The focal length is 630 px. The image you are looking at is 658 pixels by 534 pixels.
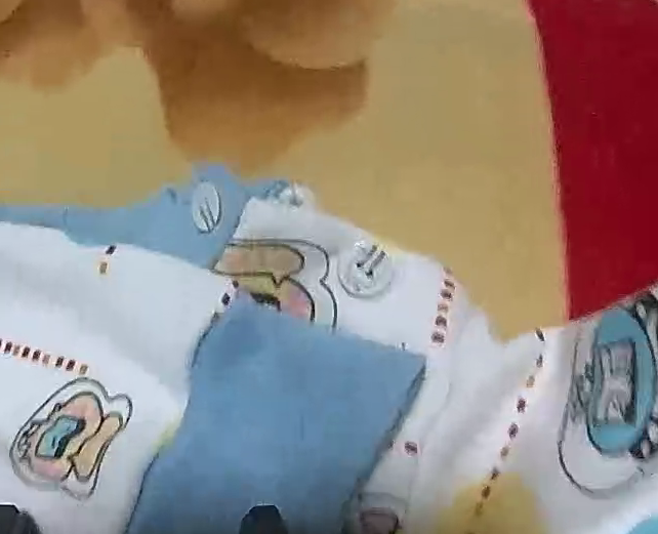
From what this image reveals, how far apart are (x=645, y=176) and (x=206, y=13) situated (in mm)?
135

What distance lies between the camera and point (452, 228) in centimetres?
16.5

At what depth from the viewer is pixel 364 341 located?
0.13m

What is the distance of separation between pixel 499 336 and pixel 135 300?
8.6 cm

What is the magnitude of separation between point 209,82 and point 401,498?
12.4cm

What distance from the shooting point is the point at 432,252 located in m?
0.16

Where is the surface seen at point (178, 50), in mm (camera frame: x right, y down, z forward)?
(-41, -66, 179)

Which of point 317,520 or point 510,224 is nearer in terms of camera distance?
point 317,520

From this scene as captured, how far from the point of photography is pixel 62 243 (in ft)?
0.47

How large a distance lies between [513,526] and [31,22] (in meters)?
0.20

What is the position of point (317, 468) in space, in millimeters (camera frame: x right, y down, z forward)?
(-1, 40, 121)

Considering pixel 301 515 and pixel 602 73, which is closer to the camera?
pixel 301 515

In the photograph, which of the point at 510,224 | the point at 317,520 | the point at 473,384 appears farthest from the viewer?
the point at 510,224

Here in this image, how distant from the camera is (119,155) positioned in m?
0.17

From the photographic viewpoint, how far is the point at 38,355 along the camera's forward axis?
0.14m

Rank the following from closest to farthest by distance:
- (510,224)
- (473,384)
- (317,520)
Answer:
(317,520) < (473,384) < (510,224)

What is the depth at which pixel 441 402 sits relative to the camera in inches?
5.33

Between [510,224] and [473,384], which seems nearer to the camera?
[473,384]

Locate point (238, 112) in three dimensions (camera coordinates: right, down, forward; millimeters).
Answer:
(-24, -44, 176)

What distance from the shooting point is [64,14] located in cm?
18.3

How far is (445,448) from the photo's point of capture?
132 millimetres

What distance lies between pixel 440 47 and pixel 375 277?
0.07 metres

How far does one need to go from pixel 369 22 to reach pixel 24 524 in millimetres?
158
